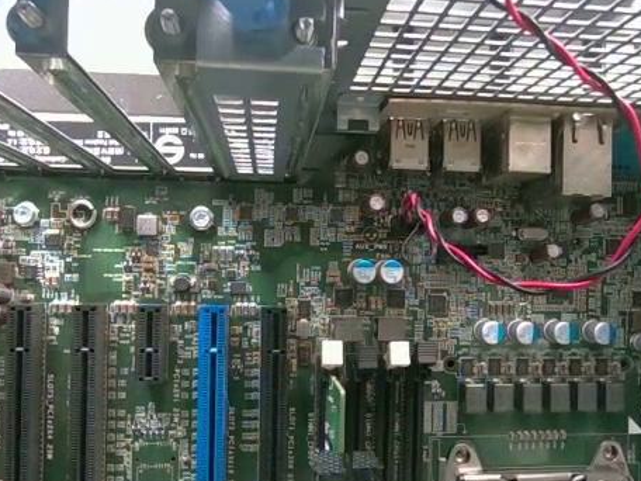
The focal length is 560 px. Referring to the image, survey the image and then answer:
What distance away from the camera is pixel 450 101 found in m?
0.166

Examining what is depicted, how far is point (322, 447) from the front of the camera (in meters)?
0.188

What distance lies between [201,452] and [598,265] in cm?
15.7

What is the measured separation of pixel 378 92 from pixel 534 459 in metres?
0.142

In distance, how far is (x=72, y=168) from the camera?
18.2 cm

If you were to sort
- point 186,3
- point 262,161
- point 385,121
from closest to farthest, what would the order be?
point 186,3
point 262,161
point 385,121

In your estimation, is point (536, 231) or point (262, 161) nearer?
point (262, 161)

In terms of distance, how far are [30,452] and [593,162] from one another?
0.204 metres

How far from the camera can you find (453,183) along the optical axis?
0.656ft

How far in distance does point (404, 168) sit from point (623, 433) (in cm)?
13.0

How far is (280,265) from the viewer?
194 millimetres

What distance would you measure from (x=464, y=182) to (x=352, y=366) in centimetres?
7.7

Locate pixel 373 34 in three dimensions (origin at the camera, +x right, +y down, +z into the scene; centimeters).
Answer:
(1.1, -4.5, 12.1)

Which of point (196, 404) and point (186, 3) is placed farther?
point (196, 404)

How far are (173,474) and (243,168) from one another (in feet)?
0.351

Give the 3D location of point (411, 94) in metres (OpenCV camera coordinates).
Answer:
(0.027, -0.043, 0.164)

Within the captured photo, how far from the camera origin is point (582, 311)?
203 millimetres

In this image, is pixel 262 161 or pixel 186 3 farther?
pixel 262 161

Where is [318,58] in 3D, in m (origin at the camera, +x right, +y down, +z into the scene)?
(0.000, -0.028, 0.088)

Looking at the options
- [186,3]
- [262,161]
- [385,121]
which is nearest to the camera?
[186,3]

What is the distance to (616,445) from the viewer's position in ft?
0.659

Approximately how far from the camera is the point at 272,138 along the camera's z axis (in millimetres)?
133

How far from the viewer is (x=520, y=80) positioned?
151 mm
